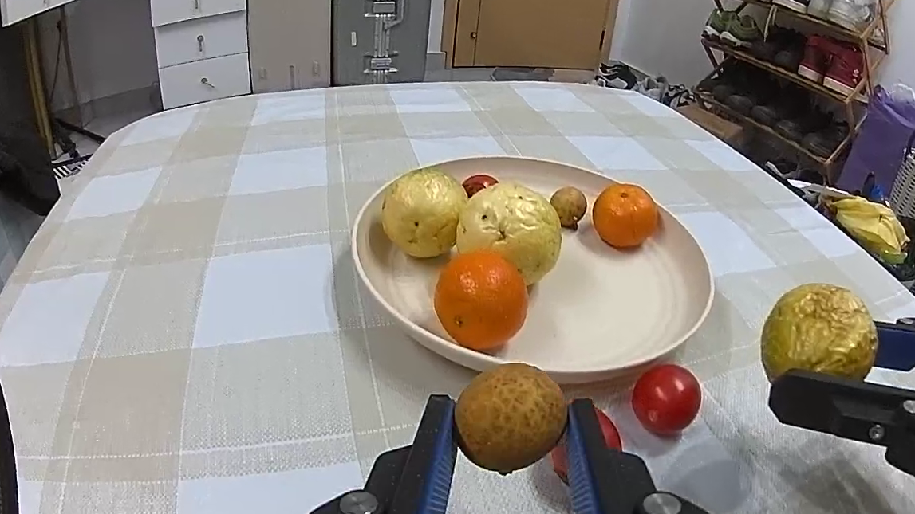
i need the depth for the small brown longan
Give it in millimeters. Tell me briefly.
Close to 108 mm.
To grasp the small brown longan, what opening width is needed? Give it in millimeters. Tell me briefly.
Something like 28 mm.
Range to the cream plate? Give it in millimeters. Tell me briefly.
Roughly 308 mm.
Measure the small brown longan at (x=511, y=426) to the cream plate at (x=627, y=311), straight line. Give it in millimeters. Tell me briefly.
214 mm
